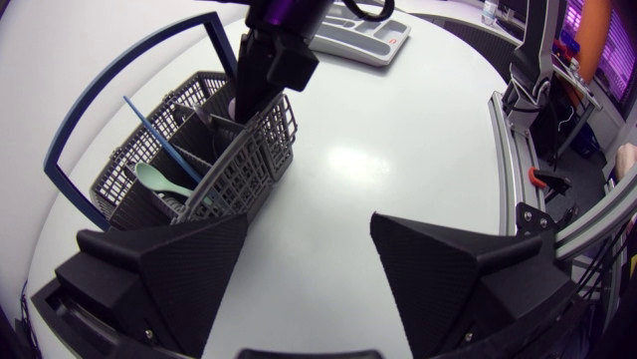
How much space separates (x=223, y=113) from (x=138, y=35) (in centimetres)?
54.3

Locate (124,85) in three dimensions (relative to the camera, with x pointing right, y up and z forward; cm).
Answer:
(-53.7, 22.5, 46.6)

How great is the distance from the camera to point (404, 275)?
2.87 inches

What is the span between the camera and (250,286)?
0.716 feet

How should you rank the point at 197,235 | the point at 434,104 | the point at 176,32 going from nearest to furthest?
1. the point at 197,235
2. the point at 176,32
3. the point at 434,104

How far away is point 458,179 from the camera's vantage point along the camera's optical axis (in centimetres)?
27.6

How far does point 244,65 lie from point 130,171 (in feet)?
0.62

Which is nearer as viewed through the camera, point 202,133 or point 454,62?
point 202,133

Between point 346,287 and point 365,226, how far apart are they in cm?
7.5

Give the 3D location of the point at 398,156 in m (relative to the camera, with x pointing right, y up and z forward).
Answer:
(0.129, 0.009, 0.307)

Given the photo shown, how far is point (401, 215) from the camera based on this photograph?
255mm

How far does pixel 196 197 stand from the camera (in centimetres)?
15.4

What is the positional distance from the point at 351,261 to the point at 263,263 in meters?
0.10

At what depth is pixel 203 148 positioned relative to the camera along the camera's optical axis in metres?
0.24

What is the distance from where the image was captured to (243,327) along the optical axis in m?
0.19

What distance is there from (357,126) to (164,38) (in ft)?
0.95

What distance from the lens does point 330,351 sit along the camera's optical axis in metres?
0.17

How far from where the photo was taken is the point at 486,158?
293 mm

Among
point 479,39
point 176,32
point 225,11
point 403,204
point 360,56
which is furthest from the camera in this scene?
point 479,39

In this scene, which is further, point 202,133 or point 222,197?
point 202,133

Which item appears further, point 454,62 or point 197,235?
point 454,62

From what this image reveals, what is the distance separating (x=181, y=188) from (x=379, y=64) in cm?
43.2

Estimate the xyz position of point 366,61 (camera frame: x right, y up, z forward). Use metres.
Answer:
(0.124, 0.217, 0.439)
